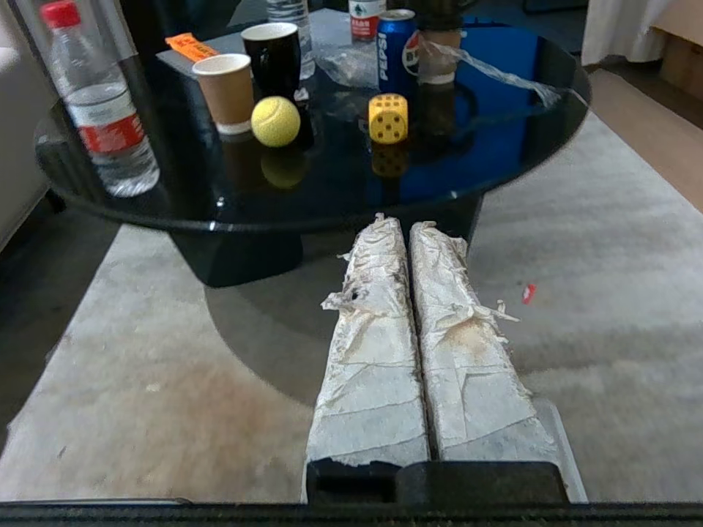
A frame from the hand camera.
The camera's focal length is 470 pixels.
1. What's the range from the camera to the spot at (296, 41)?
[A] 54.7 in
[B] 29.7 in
B
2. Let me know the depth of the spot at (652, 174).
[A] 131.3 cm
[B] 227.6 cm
A
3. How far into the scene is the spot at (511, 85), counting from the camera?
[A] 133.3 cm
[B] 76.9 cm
B
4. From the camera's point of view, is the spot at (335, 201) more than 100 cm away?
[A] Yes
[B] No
B
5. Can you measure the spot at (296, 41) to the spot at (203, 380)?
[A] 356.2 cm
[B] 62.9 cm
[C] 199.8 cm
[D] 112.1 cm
B
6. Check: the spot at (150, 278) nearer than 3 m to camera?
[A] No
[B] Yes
B
